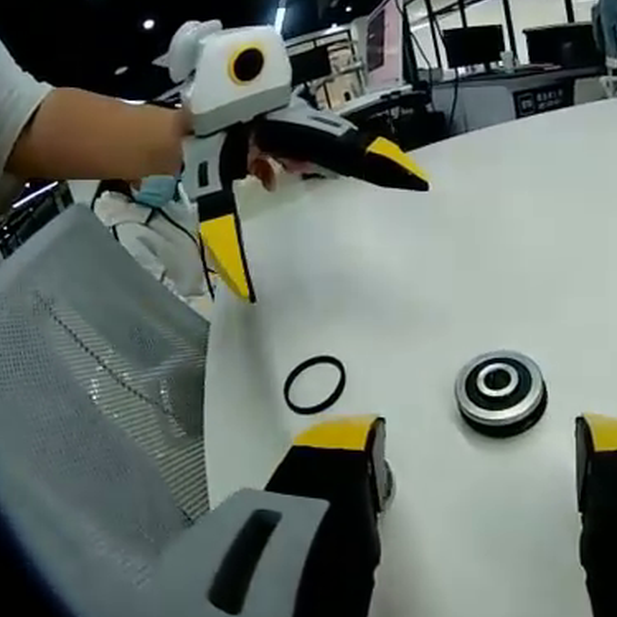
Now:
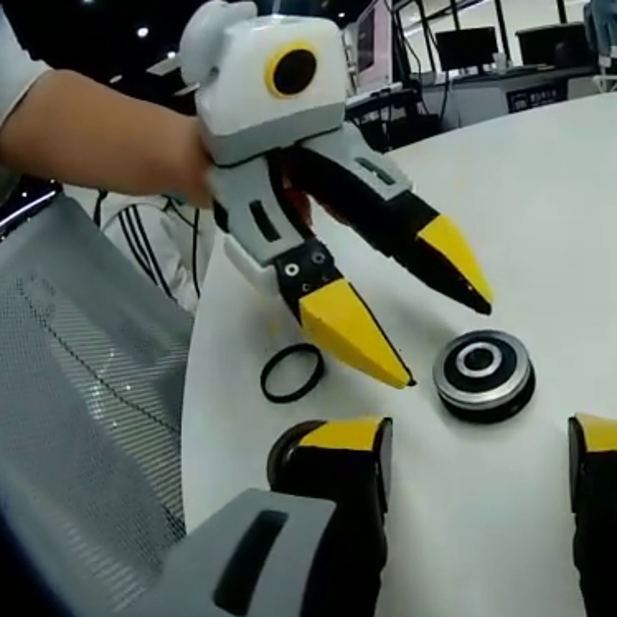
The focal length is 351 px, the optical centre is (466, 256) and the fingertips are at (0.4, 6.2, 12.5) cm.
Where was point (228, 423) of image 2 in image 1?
[251, 432]
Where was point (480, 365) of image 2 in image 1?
[499, 385]
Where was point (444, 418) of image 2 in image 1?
[463, 431]
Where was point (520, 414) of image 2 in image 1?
[534, 429]
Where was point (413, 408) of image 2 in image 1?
[433, 421]
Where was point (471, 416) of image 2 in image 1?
[489, 431]
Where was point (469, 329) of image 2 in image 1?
[487, 347]
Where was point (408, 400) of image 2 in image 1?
[426, 412]
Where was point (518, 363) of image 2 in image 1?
[533, 383]
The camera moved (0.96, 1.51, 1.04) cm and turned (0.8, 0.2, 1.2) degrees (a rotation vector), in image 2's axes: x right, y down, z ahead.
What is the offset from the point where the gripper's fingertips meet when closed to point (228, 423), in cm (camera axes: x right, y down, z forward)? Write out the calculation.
Same point in image 1: (251, 432)
Lens distortion: too large to triangulate
Depth ≈ 14.9 cm
Right of the camera ≈ -13.6 cm
Down from the camera ≈ 9.5 cm
Offset = (right, down, depth) - fingertips = (-13.6, 9.5, 14.9) - (0.4, 6.2, 12.5) = (-14.0, 3.3, 2.4) cm
Is that point where the fingertips would close? no
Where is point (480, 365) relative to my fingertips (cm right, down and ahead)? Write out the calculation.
Same point in image 1: (499, 385)
Lens distortion: too large to triangulate
Depth ≈ 14.1 cm
Right of the camera = (x - centre x) * depth / focal length = (480 - 466) * 14.1 / 351 = 0.6 cm
Down from the camera = (y - centre y) * depth / focal length = (365 - 256) * 14.1 / 351 = 4.4 cm
Offset = (right, down, depth) - fingertips = (0.6, 4.4, 14.1) - (0.4, 6.2, 12.5) = (0.2, -1.8, 1.6) cm
Is that point where the fingertips would close? no
